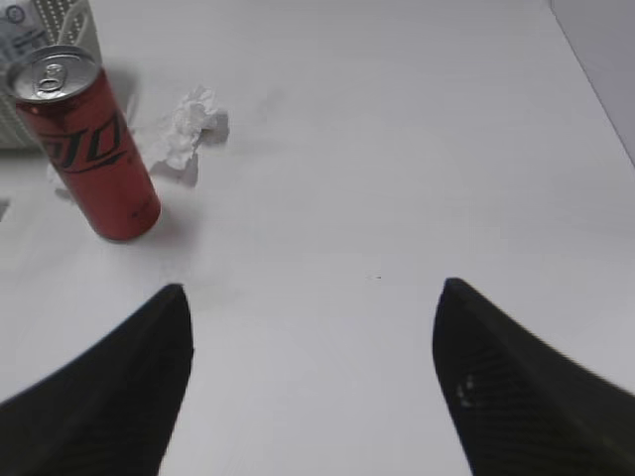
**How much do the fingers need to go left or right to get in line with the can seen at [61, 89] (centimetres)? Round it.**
It comes to 14 centimetres left.

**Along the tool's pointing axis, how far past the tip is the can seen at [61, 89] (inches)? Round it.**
Around 7 inches to go.

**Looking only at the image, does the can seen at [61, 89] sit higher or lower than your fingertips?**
In the image, the can seen at [61, 89] appears higher than the fingertips.

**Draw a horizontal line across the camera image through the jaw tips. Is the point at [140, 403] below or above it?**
The point at [140, 403] appears below the jaw tips in the camera image.

